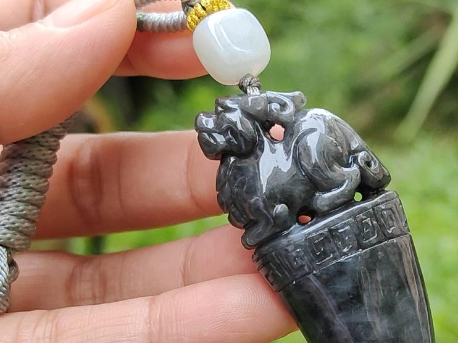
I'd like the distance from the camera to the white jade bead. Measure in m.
0.149 m.
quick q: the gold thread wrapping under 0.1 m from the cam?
No.
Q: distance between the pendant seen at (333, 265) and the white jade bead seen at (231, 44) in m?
0.037 m.
